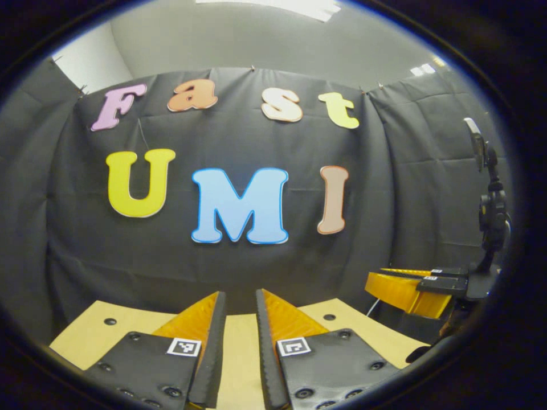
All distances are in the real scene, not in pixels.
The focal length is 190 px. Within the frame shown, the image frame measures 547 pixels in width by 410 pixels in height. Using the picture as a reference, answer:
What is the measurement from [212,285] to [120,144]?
68.0 cm

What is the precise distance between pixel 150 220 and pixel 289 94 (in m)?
0.79

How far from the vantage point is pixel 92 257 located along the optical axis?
1.298ft

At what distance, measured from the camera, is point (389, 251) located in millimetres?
802

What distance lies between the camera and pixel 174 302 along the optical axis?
489mm

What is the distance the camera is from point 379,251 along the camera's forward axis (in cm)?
77.9

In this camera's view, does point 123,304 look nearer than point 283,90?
Yes

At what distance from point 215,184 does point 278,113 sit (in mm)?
401

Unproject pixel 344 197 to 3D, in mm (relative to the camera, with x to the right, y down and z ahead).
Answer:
(292, -36, 707)

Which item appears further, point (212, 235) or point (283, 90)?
point (283, 90)

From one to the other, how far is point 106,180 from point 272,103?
2.347 ft

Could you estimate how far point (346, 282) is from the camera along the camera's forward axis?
0.70 meters

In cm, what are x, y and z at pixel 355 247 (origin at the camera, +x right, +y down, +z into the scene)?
(36.3, 20.3, 72.1)

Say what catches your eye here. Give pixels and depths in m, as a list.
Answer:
- table [126,327]: 0.271 m

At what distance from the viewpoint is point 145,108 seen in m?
0.49

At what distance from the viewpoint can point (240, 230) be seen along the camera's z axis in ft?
1.84

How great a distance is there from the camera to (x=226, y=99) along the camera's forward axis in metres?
0.58

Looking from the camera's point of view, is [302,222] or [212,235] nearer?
[212,235]
